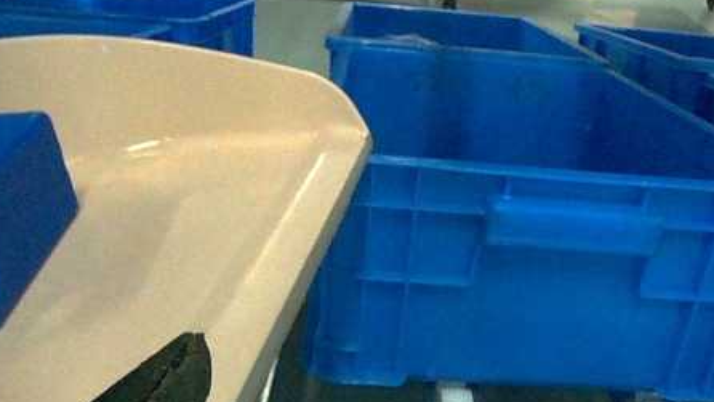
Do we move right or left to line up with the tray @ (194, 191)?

left

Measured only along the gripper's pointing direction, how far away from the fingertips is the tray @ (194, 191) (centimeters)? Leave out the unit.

18.8

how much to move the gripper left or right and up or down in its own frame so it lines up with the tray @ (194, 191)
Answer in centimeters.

left 10.6, down 6.8

